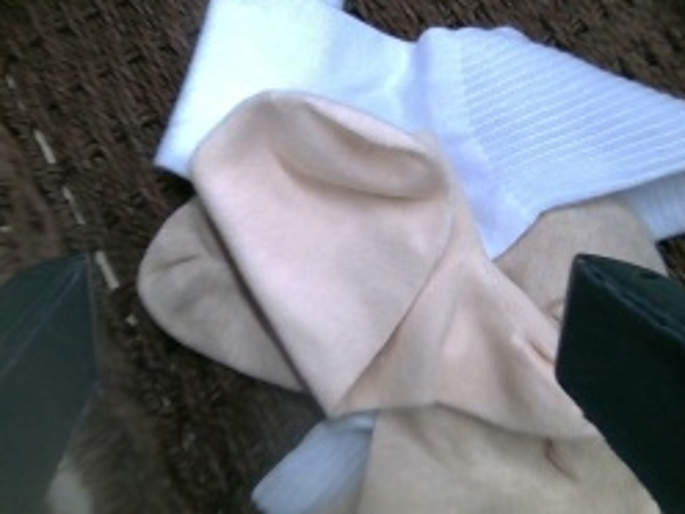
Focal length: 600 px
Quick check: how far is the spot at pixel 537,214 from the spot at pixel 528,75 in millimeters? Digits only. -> 45
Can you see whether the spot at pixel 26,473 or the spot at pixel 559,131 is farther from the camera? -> spot at pixel 559,131
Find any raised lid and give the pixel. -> No raised lid in view.
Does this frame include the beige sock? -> Yep.
